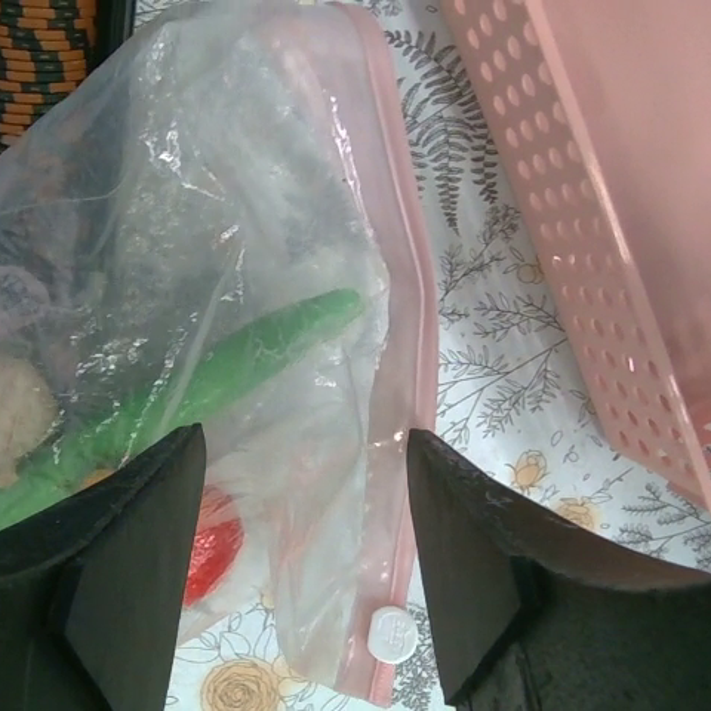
lateral offset of the long green vegetable at <40, 489> from the gripper fingers? 0.115 m left or so.
Does the TCP fall short of the long green vegetable at <40, 489> after 0.039 m along its heading? (yes/no) yes
